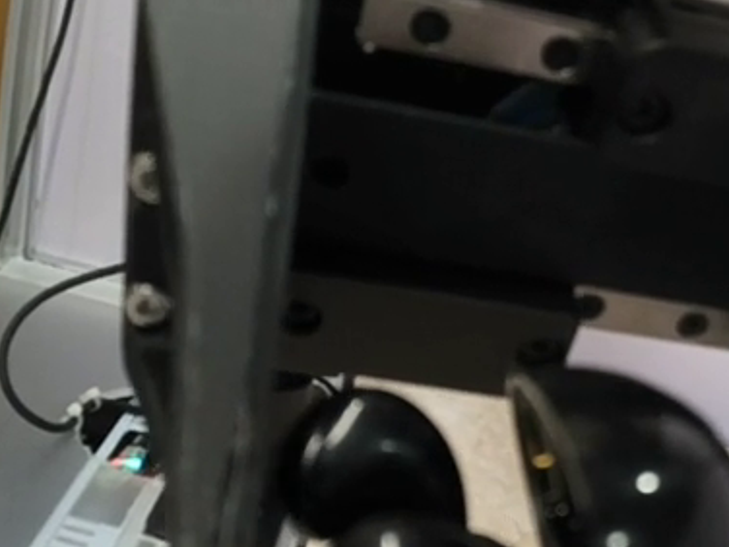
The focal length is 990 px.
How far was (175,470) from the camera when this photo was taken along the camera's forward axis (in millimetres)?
86

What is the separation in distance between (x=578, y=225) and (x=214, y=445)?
80mm

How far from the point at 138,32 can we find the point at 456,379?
77 mm

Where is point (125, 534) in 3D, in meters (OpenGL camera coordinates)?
(-0.126, -0.137, -0.506)

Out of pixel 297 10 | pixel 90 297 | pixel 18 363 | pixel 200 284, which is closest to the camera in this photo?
pixel 200 284

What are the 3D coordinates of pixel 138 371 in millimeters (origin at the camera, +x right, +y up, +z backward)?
(-32, -14, -137)

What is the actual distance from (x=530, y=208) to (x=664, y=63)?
1.29 inches

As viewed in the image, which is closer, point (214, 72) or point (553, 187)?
point (214, 72)

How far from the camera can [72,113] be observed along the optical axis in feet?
2.541

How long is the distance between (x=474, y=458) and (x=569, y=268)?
52.0cm

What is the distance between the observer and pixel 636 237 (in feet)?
0.491

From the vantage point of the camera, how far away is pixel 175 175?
0.331 feet

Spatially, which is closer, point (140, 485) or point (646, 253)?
point (646, 253)

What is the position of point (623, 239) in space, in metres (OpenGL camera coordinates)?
(0.040, 0.005, -0.150)

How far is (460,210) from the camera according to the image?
0.482 ft

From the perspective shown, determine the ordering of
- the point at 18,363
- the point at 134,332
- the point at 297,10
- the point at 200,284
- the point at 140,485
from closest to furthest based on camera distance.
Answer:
the point at 200,284
the point at 297,10
the point at 134,332
the point at 140,485
the point at 18,363

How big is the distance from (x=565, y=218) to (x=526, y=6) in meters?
0.032

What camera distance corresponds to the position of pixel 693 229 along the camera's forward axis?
0.485ft

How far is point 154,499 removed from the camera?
0.540 m

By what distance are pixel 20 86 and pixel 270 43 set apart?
70.0 cm

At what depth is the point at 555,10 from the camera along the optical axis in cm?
13.8

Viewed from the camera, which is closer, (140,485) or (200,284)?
(200,284)

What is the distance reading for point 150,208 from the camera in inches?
5.32
